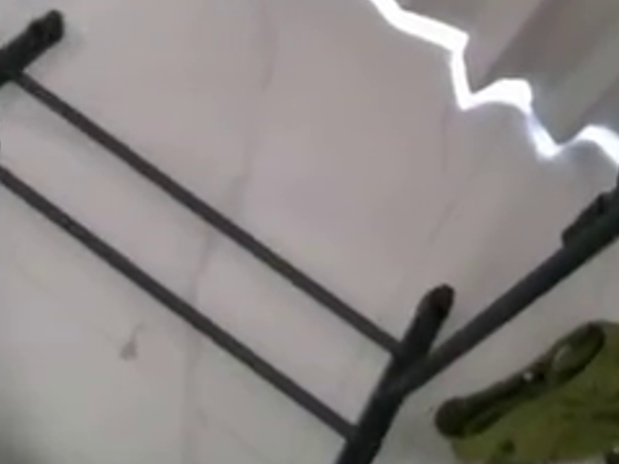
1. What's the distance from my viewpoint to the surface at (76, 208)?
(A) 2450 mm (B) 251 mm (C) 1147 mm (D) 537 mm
(C) 1147 mm
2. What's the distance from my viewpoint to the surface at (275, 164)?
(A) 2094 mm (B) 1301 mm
(B) 1301 mm
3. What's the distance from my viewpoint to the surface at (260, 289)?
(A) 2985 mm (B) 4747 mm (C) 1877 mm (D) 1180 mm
(D) 1180 mm
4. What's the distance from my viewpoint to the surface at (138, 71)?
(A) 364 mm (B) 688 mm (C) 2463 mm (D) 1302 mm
(D) 1302 mm
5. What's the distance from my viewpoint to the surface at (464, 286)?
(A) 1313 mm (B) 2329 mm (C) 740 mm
(A) 1313 mm
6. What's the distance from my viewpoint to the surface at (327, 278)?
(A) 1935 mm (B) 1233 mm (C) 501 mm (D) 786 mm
(B) 1233 mm
